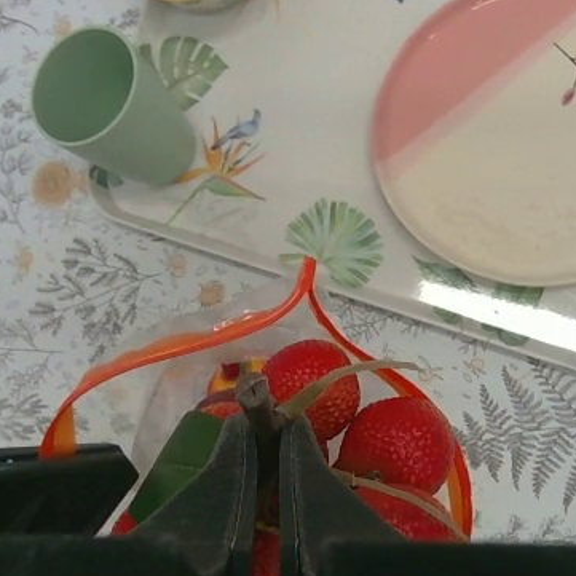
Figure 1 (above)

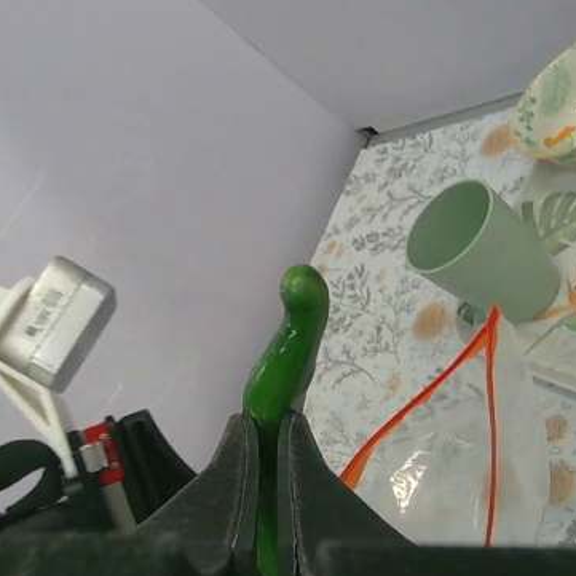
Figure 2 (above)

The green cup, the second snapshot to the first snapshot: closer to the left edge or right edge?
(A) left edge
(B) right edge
(A) left edge
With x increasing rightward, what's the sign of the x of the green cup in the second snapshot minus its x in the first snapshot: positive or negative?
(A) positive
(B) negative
(A) positive
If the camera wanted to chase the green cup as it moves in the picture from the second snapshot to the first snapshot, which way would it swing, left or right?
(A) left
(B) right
(A) left
